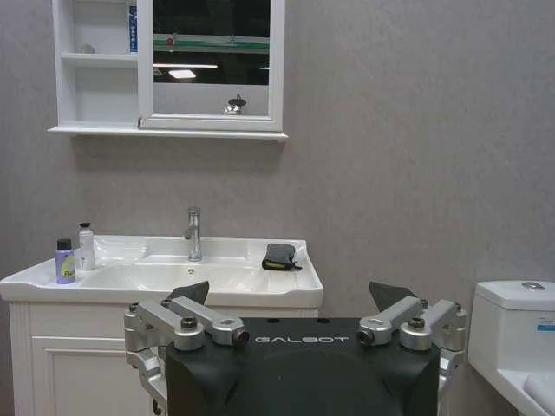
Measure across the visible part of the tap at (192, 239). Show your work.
Actual size ≈ 19.5 cm
Opposite edges: (191, 207), (193, 261)
Size in the image = √((193 - 191)² + (261 - 207)²) = 54 px
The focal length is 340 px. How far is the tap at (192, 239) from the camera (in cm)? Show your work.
Depth = focal length · actual size / size in the image = 340 · 19.5 / 54 = 122.8 cm
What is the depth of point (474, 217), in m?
1.286
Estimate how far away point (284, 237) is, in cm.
128.8
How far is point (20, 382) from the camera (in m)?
0.866
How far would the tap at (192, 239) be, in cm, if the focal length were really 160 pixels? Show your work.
Depth = focal length · actual size / size in the image = 160 · 19.5 / 54 = 57.8 cm
